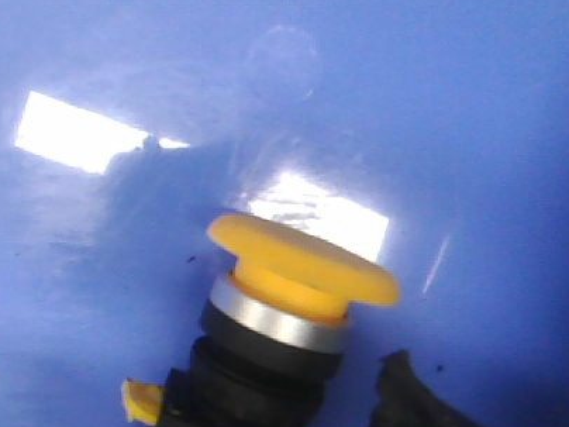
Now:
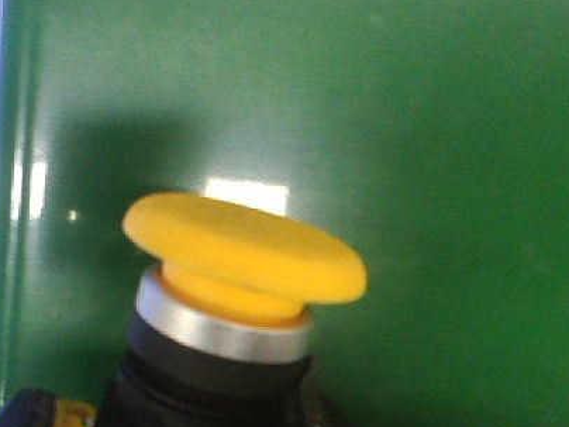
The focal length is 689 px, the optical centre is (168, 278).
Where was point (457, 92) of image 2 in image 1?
out of view
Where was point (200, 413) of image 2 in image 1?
moved
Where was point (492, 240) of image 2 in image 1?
out of view
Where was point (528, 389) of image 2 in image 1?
out of view
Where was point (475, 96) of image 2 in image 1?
out of view
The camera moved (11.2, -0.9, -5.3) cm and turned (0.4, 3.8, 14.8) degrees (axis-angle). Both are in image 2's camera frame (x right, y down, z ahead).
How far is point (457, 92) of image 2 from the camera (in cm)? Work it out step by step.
In image 1: out of view, so can't triangulate
Depth by eye ~ 15.1 cm
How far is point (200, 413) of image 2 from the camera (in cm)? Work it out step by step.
In image 1: it moved, so can't triangulate
Depth by eye ~ 11.0 cm
